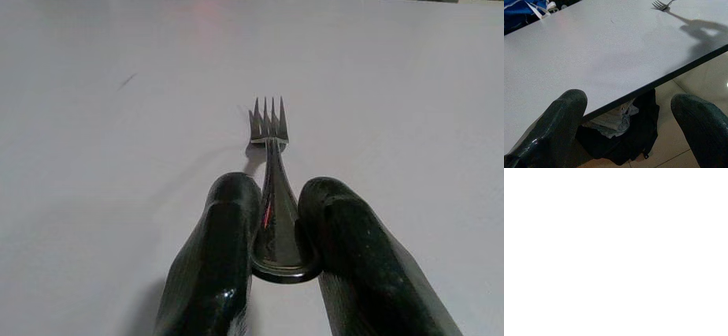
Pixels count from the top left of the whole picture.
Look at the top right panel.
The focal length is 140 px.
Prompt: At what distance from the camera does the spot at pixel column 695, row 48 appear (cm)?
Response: Approximately 22.8 cm

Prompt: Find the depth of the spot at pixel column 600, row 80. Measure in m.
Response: Approximately 0.237 m

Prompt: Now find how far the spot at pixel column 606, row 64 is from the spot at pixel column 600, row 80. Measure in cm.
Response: Approximately 3.7 cm

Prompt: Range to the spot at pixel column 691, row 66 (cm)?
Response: Approximately 21.8 cm

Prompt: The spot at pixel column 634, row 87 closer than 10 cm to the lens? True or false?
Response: False

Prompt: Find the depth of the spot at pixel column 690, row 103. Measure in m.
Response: Approximately 0.083 m

